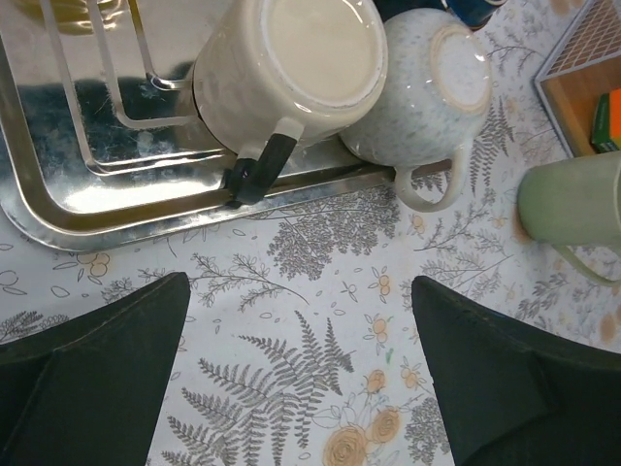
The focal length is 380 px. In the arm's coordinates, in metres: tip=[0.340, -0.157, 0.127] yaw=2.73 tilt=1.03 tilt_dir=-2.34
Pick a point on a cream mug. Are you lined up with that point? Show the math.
Cream mug: at (289, 72)
Where the gripper would land if lowered straight down: (217, 272)
Gap right in the picture ≈ 0.004 m
Gap up in the picture ≈ 0.093 m
Picture right, in the arm's axes = (cos(yaw), sin(yaw)) = (cos(2.73), sin(2.73)) = (-0.916, 0.400)
Picture up, in the arm's axes = (-sin(yaw), cos(yaw)) = (-0.400, -0.916)
Move = gap right × picture right + gap up × picture up = 0.004 × (-0.916, 0.400) + 0.093 × (-0.400, -0.916) = (-0.041, -0.084) m
Target = tip + move = (0.340, -0.157) + (-0.041, -0.084) = (0.299, -0.241) m
Distance to move = √((-0.041)² + (-0.084)²) = 0.093 m
Lined up (within 0.02 m)? 0.093 ≥ 0.02, so no
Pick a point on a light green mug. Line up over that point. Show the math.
Light green mug: at (568, 198)
Where the gripper would land if lowered straight down: (217, 272)
Gap right in the picture ≈ 0.306 m
Gap up in the picture ≈ 0.062 m
Picture right, in the arm's axes = (cos(yaw), sin(yaw)) = (cos(2.73), sin(2.73)) = (-0.916, 0.400)
Picture up, in the arm's axes = (-sin(yaw), cos(yaw)) = (-0.400, -0.916)
Move = gap right × picture right + gap up × picture up = 0.306 × (-0.916, 0.400) + 0.062 × (-0.400, -0.916) = (-0.305, 0.066) m
Target = tip + move = (0.340, -0.157) + (-0.305, 0.066) = (0.035, -0.091) m
Distance to move = √((-0.305)² + 0.066²) = 0.312 m
Lined up before the move (within 0.02 m)? 0.312 ≥ 0.02, so no
